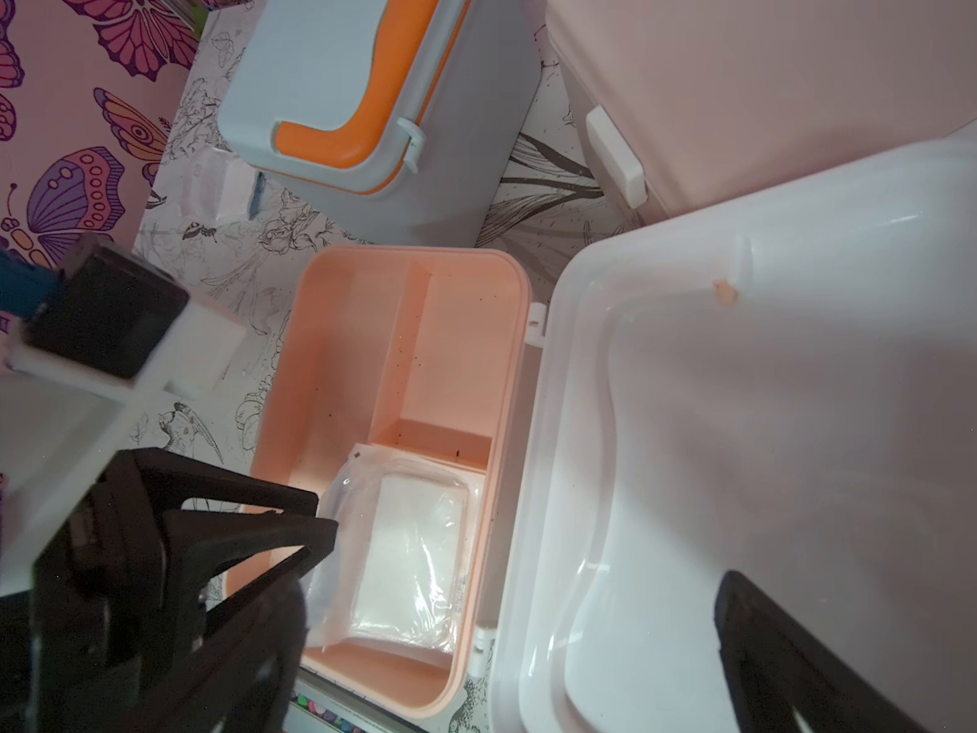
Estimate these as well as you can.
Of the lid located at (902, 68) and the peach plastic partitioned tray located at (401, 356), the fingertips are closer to the peach plastic partitioned tray.
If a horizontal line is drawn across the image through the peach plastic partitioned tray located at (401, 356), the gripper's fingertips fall below it.
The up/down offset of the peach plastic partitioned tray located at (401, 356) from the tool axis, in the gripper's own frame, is 0.021 m down.
